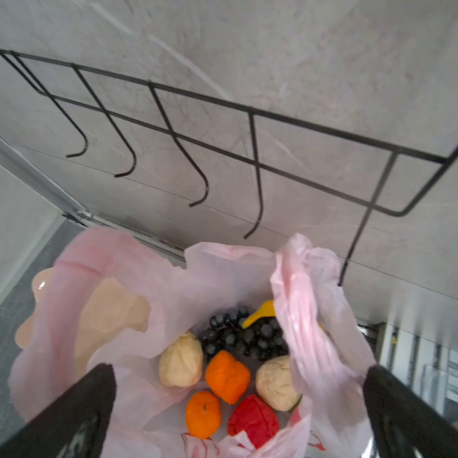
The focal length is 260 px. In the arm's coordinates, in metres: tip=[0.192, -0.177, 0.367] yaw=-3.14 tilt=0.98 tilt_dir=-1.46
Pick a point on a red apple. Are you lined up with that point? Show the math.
Red apple: at (253, 420)
Spot straight below the gripper: (272, 379)
Gap right in the picture ~ -0.029 m
Gap up in the picture ~ -0.046 m
Picture right, in the arm's axes = (cos(yaw), sin(yaw)) = (cos(-3.14), sin(-3.14)) = (-1.000, -0.002)
Picture up, in the arm's axes = (-sin(yaw), cos(yaw)) = (0.002, -1.000)
Move = gap right * picture right + gap up * picture up = -0.029 * (-1.000, -0.002) + (-0.046) * (0.002, -1.000) = (0.029, 0.046) m
Goal = tip + move = (0.192, -0.177) + (0.029, 0.046) = (0.221, -0.131) m
Distance to move = sqrt(0.029**2 + 0.046**2) = 0.054 m
Lined up (within 0.02 m)? 0.054 >= 0.02, so no
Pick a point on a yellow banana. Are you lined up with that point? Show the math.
Yellow banana: at (260, 312)
Spot straight below the gripper: (272, 379)
Gap right in the picture ~ -0.014 m
Gap up in the picture ~ 0.087 m
Picture right, in the arm's axes = (cos(yaw), sin(yaw)) = (cos(-3.14), sin(-3.14)) = (-1.000, -0.002)
Picture up, in the arm's axes = (-sin(yaw), cos(yaw)) = (0.002, -1.000)
Move = gap right * picture right + gap up * picture up = -0.014 * (-1.000, -0.002) + 0.087 * (0.002, -1.000) = (0.014, -0.087) m
Goal = tip + move = (0.192, -0.177) + (0.014, -0.087) = (0.206, -0.264) m
Distance to move = sqrt(0.014**2 + (-0.087)**2) = 0.088 m
Lined up (within 0.02 m)? 0.088 >= 0.02, so no
